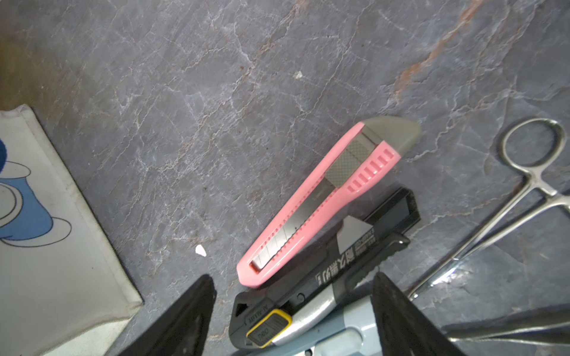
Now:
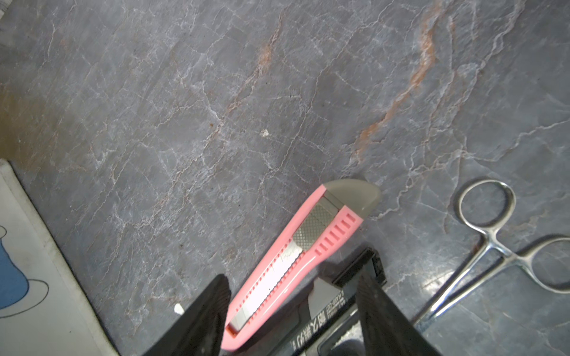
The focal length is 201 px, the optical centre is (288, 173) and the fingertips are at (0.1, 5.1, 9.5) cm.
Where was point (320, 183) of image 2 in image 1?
[355, 123]
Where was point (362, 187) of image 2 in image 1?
[401, 124]
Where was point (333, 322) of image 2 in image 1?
[361, 257]
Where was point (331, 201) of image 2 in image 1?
[368, 137]
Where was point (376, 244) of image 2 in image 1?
[409, 186]
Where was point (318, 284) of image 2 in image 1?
[348, 222]
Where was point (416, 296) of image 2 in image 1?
[448, 237]
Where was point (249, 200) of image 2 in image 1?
[278, 143]
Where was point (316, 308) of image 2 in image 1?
[345, 244]
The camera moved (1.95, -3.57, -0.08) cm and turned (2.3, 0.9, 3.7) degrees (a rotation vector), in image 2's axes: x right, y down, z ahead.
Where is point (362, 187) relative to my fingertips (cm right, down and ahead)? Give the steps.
Match in image 1: (401, 124)
Lens distortion: small
With the camera's turn undone = (401, 124) rotated by (-2.3, -0.9, -3.7) degrees = (393, 126)
Shift in y = 126 − 187 = -61 px
Pixels from centre = 126 − 173 = -47 px
Depth = (focal length × move down − pixels from centre × move ahead) ÷ shift = (201 × (-3.57) − (-47) × (-0.08)) ÷ (-61) = (-717.57 − 3.76) ÷ (-61) = -721.33 ÷ (-61) = 11.8 cm
Right of the camera = (x − centre x) × depth ÷ focal length = (362 − 288) × 11.8 ÷ 201 = 4.3 cm
Down from the camera = (y − centre y) × depth ÷ focal length = (187 − 173) × 11.8 ÷ 201 = 0.8 cm
From the fingertips = (right, down, depth) − fingertips = (4.3, 0.8, 11.8) − (0.1, 5.1, 9.5) = (4.2, -4.3, 2.3) cm
Between the fingers? no
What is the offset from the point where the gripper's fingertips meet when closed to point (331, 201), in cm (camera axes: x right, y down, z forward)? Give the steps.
Match in image 1: (368, 137)
Lens distortion: small
With the camera's turn undone = (368, 137) rotated by (-2.3, -0.9, -3.7) degrees = (362, 141)
Shift in y = 141 − 201 = -60 px
Pixels from centre = 141 − 173 = -32 px
Depth = (focal length × move down − pixels from centre × move ahead) ÷ shift = (201 × (-3.57) − (-32) × (-0.08)) ÷ (-60) = (-717.57 − 2.56) ÷ (-60) = -720.13 ÷ (-60) = 12.0 cm
Right of the camera = (x − centre x) × depth ÷ focal length = (331 − 288) × 12.0 ÷ 201 = 2.6 cm
Down from the camera = (y − centre y) × depth ÷ focal length = (201 − 173) × 12.0 ÷ 201 = 1.7 cm
From the fingertips = (right, down, depth) − fingertips = (2.6, 1.7, 12.0) − (0.1, 5.1, 9.5) = (2.5, -3.4, 2.5) cm
Between the fingers? no
